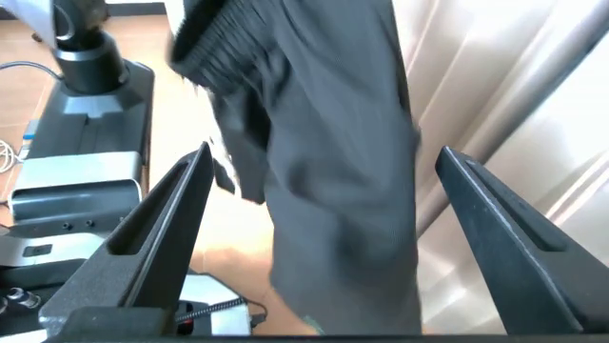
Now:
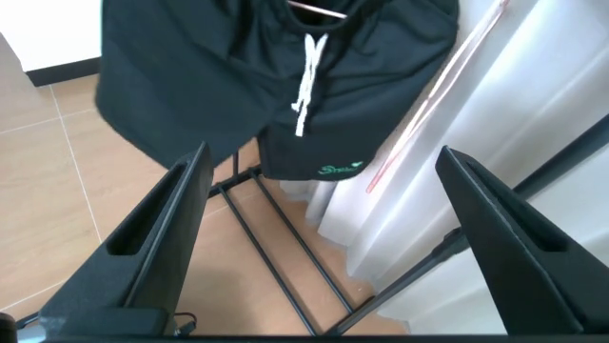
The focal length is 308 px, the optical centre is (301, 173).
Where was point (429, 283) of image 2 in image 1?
out of view
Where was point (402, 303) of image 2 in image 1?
out of view
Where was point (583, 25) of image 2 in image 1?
out of view
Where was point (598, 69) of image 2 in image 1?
out of view
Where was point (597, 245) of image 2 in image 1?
out of view
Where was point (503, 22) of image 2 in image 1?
out of view
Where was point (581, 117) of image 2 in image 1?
out of view
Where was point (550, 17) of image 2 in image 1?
out of view
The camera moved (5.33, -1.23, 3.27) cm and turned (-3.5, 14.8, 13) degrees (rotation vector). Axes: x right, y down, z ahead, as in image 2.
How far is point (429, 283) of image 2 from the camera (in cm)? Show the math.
Same point in image 1: out of view, so can't triangulate
Estimated depth ≈ 90.7 cm
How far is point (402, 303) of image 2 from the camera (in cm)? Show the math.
Same point in image 1: out of view, so can't triangulate
Estimated depth ≈ 108.9 cm
